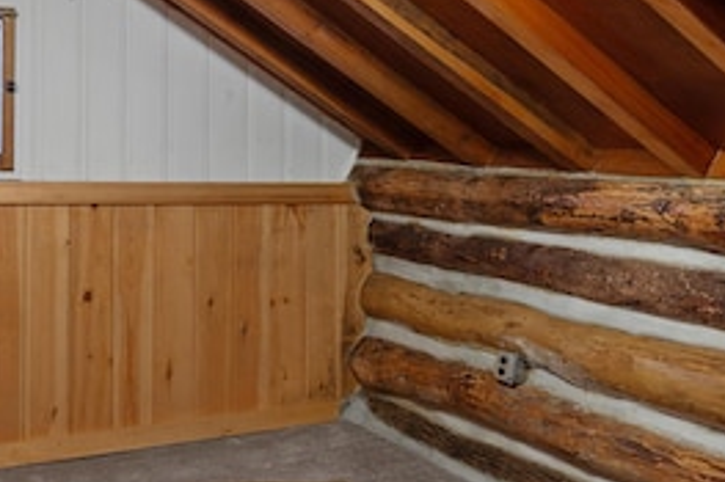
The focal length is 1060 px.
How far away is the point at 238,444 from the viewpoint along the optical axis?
4566 millimetres

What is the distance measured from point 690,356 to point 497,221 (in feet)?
3.67

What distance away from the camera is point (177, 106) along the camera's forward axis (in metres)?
4.51

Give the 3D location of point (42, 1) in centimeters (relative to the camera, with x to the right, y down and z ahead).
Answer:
(-128, -96, 419)

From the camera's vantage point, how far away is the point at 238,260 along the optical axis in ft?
15.5

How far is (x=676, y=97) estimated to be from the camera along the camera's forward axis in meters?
2.97

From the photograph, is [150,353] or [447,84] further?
[150,353]

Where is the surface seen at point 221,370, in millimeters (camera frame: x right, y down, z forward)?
(-619, 566, 4713)

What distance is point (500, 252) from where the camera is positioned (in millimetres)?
4030

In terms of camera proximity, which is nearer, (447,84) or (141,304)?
(447,84)

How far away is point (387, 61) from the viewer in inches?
153

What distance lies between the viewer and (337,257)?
4.98 meters

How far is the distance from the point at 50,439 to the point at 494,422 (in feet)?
5.88

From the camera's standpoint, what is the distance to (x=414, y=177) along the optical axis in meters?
4.54

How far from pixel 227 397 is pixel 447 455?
105cm

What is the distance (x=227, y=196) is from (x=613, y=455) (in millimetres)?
2072

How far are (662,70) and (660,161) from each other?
1.44 feet

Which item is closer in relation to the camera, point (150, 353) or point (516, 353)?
point (516, 353)

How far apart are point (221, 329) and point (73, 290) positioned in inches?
27.1

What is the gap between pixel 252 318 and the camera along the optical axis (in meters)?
4.78

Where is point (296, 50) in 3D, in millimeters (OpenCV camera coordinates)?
(-268, -776, 4258)
